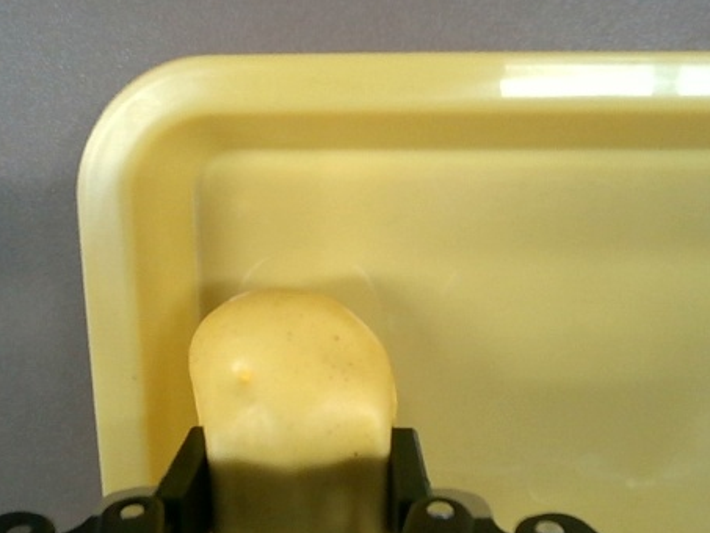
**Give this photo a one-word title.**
Grasp

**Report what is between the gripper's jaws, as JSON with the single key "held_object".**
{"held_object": "smooth, rounded yellowish object"}

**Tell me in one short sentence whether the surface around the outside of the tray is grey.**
Yes, the surface around the tray is grey.

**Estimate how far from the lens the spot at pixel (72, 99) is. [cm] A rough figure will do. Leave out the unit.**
18

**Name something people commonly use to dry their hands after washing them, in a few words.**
A hand towel

